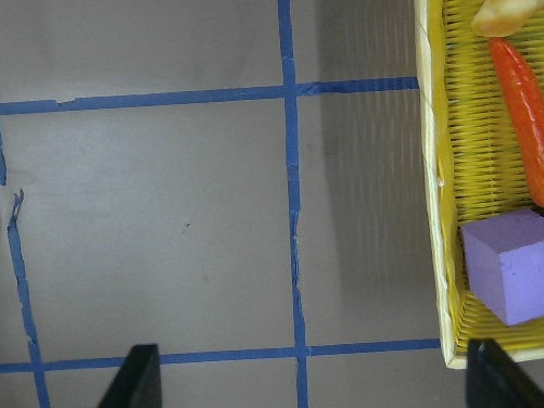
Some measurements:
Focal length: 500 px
[INFO] gripper lateral delta to the basket @ (473, 170): 0.154 metres to the right.
[INFO] fingers to the basket @ (473, 170) forward along the approach axis: 0.261 metres.
